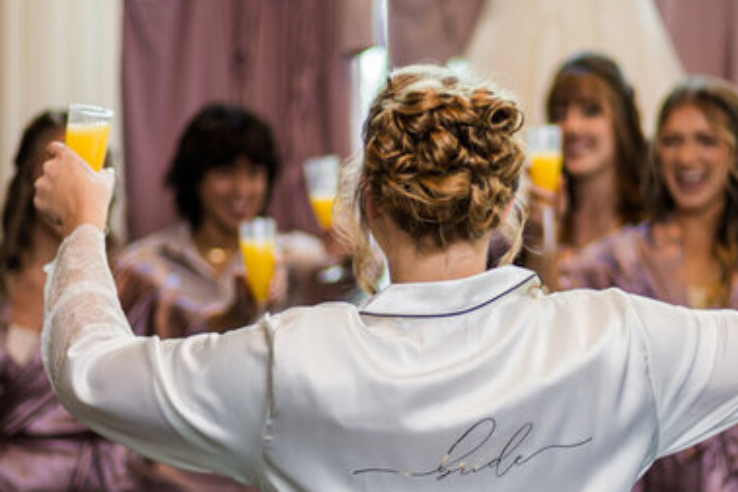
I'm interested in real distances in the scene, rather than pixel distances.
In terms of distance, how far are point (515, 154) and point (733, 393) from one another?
335 mm

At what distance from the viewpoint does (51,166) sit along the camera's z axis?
1659 mm

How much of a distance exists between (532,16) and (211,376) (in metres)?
2.28

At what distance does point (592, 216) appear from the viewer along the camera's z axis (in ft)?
10.4

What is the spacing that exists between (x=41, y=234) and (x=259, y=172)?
49cm

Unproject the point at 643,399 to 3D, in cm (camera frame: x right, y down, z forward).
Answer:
(28, 16, 152)

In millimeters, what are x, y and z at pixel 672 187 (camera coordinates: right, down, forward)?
(564, -109, 2793)

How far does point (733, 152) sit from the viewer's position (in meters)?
2.77

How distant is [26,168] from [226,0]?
110cm

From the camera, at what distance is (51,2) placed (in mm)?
3565

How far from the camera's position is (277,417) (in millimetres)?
1483

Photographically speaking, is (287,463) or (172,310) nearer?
(287,463)

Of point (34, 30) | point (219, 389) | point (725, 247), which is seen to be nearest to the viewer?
point (219, 389)

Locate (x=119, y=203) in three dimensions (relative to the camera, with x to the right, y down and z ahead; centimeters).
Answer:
(-55, -9, 337)

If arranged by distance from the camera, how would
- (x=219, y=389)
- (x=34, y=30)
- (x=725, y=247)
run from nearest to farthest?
(x=219, y=389) < (x=725, y=247) < (x=34, y=30)

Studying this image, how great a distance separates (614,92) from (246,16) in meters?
1.03

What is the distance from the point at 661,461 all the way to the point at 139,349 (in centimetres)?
144

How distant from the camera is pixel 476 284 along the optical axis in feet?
5.05

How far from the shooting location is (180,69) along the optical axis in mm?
3717

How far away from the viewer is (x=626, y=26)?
3.58 metres

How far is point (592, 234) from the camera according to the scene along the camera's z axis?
3.17m

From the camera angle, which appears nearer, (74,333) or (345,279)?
(74,333)

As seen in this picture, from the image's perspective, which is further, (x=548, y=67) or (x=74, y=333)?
(x=548, y=67)
